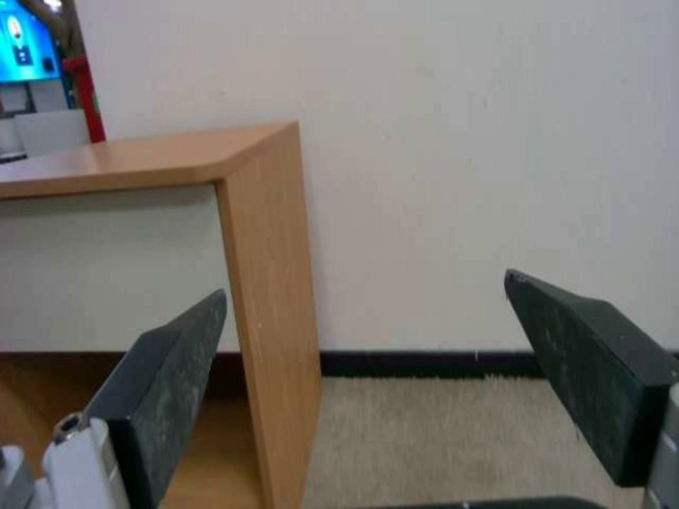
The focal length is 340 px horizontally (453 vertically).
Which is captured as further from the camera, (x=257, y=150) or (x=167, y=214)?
(x=257, y=150)

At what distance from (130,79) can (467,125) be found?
25.92 inches

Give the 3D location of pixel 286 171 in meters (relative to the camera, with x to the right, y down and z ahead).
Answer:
(-0.086, -0.101, 0.551)

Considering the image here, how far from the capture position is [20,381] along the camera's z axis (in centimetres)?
49.1

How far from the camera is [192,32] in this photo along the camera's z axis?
2.087ft

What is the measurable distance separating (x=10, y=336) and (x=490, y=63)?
788mm

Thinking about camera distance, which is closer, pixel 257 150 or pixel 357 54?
pixel 257 150

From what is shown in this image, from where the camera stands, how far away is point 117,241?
1.236 ft

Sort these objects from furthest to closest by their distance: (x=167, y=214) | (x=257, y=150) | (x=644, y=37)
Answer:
(x=644, y=37) → (x=257, y=150) → (x=167, y=214)

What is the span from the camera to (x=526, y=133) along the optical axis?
632 millimetres

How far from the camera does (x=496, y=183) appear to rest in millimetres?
663

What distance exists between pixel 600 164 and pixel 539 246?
0.151 metres

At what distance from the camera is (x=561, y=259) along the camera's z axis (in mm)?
696

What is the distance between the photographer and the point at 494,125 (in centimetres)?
63.3

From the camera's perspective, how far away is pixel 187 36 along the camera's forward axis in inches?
25.13

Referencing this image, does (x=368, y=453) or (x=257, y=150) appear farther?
(x=368, y=453)

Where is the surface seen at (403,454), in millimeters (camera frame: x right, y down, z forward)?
(123, 292, 668)

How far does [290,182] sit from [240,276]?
0.229m

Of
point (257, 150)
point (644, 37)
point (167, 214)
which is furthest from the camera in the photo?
point (644, 37)

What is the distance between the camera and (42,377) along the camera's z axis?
1.714 feet

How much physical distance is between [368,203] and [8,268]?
0.549m

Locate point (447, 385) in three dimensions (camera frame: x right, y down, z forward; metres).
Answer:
(0.249, 0.228, 0.800)

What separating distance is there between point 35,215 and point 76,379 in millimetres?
300
